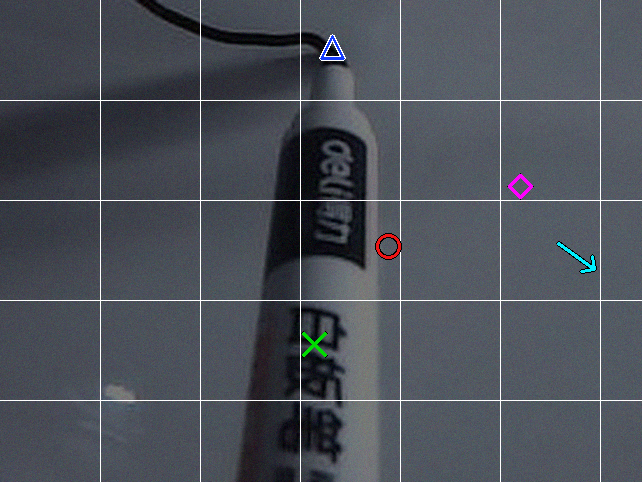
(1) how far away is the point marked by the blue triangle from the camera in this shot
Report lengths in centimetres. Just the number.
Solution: 17.9
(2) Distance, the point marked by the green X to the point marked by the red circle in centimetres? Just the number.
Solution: 10.4
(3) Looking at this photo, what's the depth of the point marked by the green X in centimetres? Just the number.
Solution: 10.5
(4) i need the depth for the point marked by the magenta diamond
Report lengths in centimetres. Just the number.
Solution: 18.7
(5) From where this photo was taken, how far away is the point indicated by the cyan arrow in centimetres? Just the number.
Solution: 19.5
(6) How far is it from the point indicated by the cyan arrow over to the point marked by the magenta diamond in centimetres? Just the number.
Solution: 2.3
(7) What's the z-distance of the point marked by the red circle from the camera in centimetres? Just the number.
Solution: 20.7
